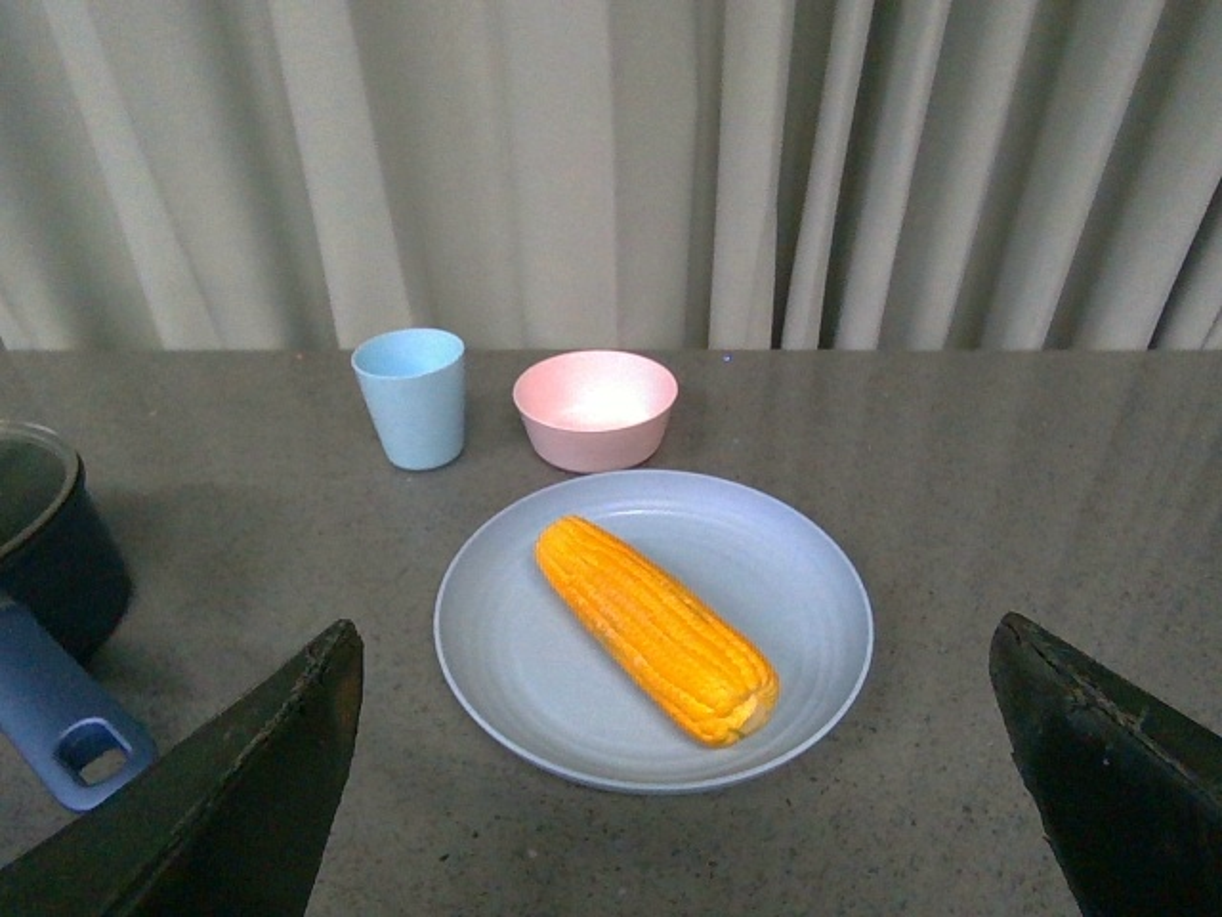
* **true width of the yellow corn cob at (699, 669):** 4.8 centimeters.
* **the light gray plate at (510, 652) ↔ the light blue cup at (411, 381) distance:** 19.7 centimeters.
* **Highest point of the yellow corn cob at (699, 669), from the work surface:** 5.0 centimeters.
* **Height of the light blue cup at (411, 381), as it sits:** 8.1 centimeters.
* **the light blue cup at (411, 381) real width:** 6.4 centimeters.
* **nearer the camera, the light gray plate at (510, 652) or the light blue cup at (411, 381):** The light gray plate.
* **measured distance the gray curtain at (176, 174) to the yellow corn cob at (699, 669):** 59.0 centimeters.
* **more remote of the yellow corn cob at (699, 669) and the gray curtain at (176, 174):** The gray curtain.
